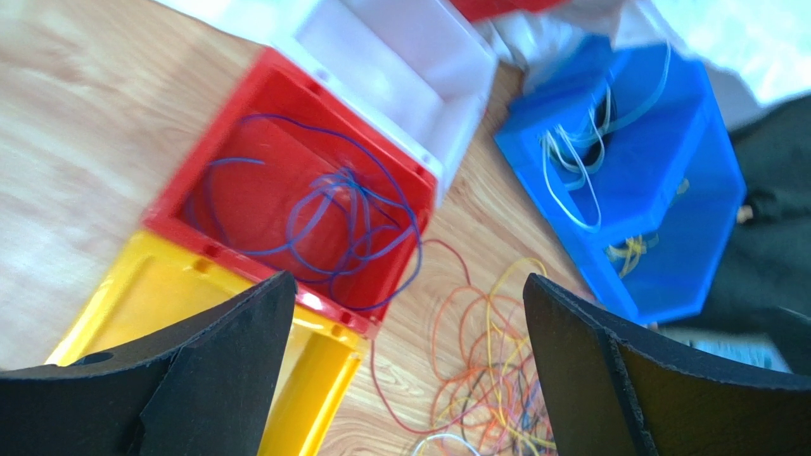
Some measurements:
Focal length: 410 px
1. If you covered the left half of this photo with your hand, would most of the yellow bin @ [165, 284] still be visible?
No.
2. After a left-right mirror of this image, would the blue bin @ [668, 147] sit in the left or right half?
Left.
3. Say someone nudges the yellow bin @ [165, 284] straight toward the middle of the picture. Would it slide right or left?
Right.
